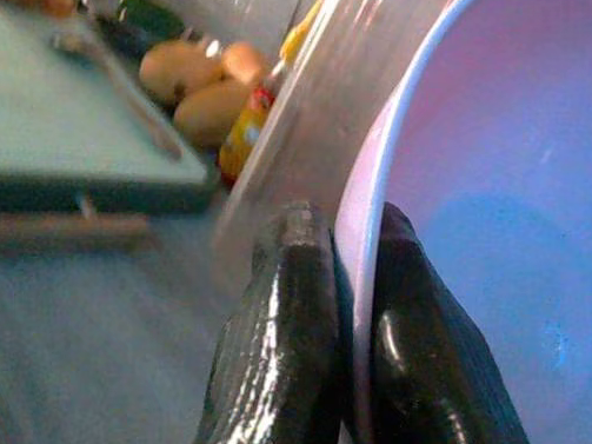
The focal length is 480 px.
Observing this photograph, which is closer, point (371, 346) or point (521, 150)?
point (371, 346)

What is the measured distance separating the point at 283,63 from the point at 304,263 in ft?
0.976

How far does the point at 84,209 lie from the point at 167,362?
9.5cm

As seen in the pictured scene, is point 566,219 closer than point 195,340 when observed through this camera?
Yes

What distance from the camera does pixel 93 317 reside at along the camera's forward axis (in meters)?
0.204

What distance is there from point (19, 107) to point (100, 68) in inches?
5.19

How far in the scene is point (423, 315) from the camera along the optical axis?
0.203ft

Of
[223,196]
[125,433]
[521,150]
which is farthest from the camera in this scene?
[223,196]

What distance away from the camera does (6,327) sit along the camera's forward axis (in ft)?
0.596

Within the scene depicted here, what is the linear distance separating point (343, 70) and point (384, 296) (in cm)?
17.1

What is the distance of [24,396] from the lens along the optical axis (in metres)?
0.164

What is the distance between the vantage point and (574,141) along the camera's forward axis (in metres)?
0.135

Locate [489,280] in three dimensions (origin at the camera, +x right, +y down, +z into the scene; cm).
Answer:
(5.5, 1.7, 13.6)

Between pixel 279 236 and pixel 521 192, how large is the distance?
0.094 m

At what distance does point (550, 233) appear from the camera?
0.141 m

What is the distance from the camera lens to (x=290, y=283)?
65 mm

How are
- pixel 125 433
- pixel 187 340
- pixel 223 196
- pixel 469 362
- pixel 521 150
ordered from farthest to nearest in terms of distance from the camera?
pixel 223 196 > pixel 187 340 > pixel 125 433 > pixel 521 150 > pixel 469 362

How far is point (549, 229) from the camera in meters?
0.141

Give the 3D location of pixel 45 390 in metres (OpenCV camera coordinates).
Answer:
(-0.088, 0.059, 0.169)

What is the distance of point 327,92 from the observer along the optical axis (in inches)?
8.74

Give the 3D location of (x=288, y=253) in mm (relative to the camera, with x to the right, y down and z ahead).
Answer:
(-1, 5, 69)

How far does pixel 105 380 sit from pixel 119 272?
0.205 ft

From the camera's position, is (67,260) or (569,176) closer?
(569,176)
